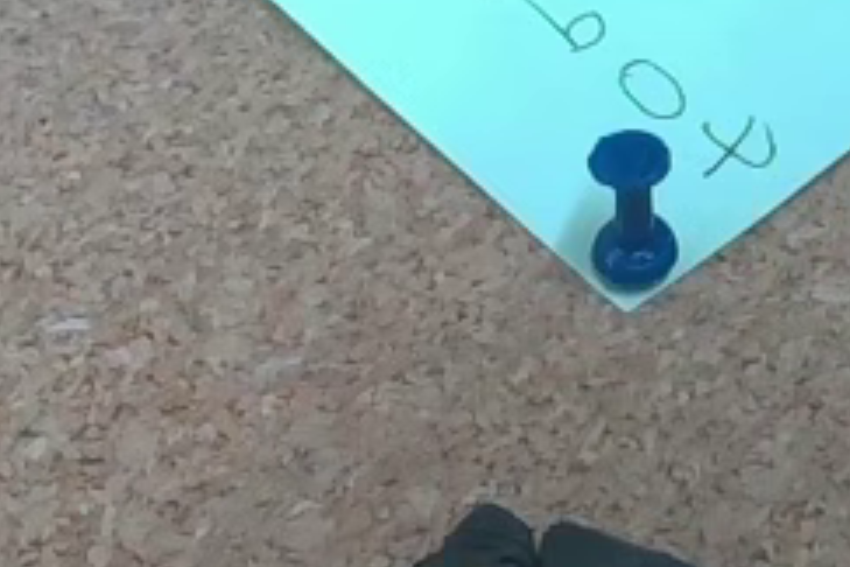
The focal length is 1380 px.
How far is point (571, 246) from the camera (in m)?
0.13
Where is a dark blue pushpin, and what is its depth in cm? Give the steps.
Position in the image: (638, 250)
Edges: (630, 131), (636, 288)
Apparent size = √((636 − 630)² + (288 − 131)²) = 157 px
Real size ≈ 1.4 cm
Depth = focal length × real size ÷ apparent size = 1380 × 1.4 ÷ 157 = 12.3 cm
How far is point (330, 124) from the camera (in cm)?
13.9
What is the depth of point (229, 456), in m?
0.12
